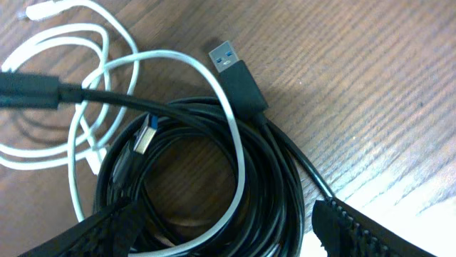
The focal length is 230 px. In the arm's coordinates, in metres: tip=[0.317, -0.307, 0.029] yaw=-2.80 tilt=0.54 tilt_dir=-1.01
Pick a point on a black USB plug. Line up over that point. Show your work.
Black USB plug: at (249, 104)
Where the gripper would land: (230, 204)
Error right in the image ≈ 0.009 m
Error up in the image ≈ 0.047 m
Image right, in the arm's axes = (cos(yaw), sin(yaw)) = (cos(-2.80), sin(-2.80)) = (-0.942, -0.335)
Image up, in the arm's axes = (-sin(yaw), cos(yaw)) = (0.335, -0.942)
Move = error right × image right + error up × image up = 0.009 × (-0.942, -0.335) + 0.047 × (0.335, -0.942) = (0.007, -0.047) m
Goal = tip + move = (0.317, -0.307) + (0.007, -0.047) = (0.324, -0.354) m
Distance to move = √(0.007² + (-0.047)²) = 0.048 m
Lined up already (within 0.02 m)? 0.048 ≥ 0.02, so no
